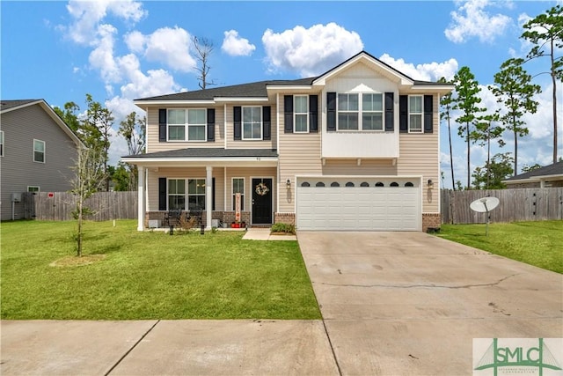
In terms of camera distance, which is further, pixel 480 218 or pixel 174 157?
pixel 480 218

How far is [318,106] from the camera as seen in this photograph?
13008 millimetres

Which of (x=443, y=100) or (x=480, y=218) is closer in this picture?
(x=480, y=218)

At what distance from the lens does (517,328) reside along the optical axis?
407 cm

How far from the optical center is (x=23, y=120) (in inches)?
736

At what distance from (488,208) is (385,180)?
3.86m

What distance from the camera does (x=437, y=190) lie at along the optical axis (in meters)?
13.2

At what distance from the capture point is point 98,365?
319 cm

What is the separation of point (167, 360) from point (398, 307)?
339cm

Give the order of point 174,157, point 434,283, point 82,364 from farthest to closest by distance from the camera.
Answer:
point 174,157
point 434,283
point 82,364

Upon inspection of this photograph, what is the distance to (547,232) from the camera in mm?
12680

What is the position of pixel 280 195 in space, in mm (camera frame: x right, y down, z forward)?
(-56, 298, 13141)

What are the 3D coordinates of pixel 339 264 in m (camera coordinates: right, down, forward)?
(1.40, 1.87, 7.55)

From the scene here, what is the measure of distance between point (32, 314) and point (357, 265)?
20.4 feet

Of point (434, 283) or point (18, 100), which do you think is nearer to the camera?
point (434, 283)

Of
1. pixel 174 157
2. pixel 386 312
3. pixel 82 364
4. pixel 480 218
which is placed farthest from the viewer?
pixel 480 218

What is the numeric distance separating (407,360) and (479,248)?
26.2 ft

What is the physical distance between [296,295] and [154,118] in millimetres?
12522

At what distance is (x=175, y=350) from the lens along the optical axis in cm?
346

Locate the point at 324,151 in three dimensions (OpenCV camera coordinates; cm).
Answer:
(175, -152, 1274)

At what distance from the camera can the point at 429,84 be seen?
12.9m

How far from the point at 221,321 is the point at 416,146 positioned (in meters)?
11.6

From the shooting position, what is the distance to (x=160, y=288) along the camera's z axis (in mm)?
5617
